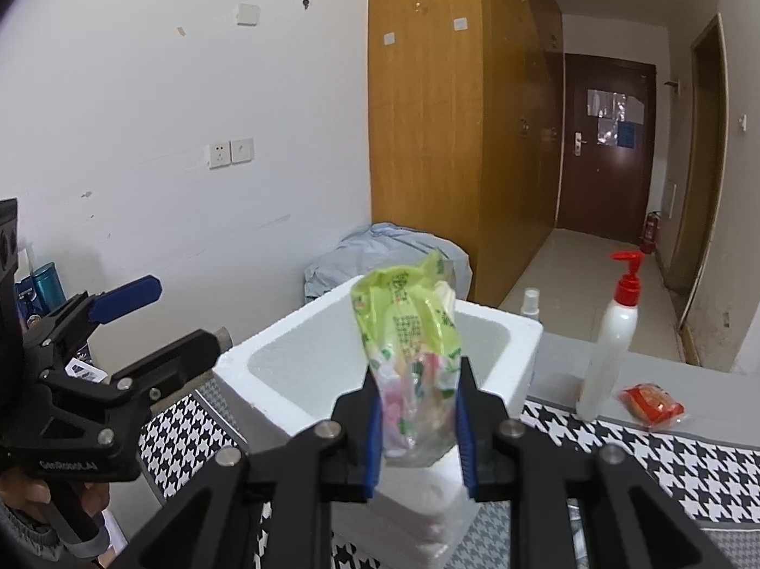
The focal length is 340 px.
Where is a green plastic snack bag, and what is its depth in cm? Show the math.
Position in the image: (407, 323)
Edges: (371, 372), (461, 353)
Span in pixels = sqrt((461 - 371)^2 + (372 - 353)^2) = 92 px
Actual span ≈ 3.0 cm
Depth = focal length * actual span / span in pixels = 340 * 3.0 / 92 = 11.1 cm
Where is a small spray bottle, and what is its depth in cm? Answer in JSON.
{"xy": [530, 301], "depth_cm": 36.7}
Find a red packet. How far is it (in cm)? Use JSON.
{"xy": [650, 402], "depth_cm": 32.0}
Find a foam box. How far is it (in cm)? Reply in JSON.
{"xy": [287, 410], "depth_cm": 16.4}
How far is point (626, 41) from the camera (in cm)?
237.1
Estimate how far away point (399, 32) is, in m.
1.241
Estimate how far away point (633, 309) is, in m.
0.288
